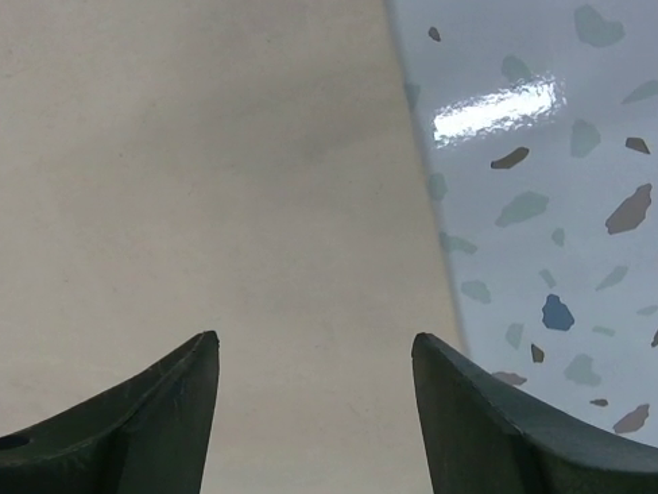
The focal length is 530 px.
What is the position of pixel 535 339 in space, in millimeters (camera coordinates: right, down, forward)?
(94, 42, 240)

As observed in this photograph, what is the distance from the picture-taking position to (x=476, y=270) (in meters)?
0.225

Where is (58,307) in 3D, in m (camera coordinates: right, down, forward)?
(-0.128, 0.028, 0.246)

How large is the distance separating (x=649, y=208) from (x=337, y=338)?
0.139 metres

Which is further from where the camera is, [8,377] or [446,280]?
[8,377]

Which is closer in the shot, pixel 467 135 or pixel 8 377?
pixel 467 135

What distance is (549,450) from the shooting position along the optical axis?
0.066 meters

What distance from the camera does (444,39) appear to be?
0.183 meters

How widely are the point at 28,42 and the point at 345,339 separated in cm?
17.2

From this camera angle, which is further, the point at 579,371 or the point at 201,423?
the point at 579,371

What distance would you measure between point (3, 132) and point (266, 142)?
10.3 cm

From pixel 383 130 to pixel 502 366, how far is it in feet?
0.419

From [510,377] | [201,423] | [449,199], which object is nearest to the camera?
[201,423]

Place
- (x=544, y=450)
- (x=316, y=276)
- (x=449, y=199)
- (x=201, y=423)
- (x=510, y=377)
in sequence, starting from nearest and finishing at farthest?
(x=544, y=450)
(x=201, y=423)
(x=449, y=199)
(x=316, y=276)
(x=510, y=377)

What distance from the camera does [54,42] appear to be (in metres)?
0.188

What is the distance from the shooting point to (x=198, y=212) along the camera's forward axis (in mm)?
218

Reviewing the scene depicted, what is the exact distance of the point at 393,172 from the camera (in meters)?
0.206

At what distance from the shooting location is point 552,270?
0.731ft

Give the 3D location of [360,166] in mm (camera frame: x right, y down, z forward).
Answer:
(12, -30, 205)

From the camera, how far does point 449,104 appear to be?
0.193 metres

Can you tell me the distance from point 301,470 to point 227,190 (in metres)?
0.171

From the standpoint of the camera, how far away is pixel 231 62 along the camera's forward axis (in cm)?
18.9

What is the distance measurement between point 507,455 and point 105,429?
5.9 centimetres
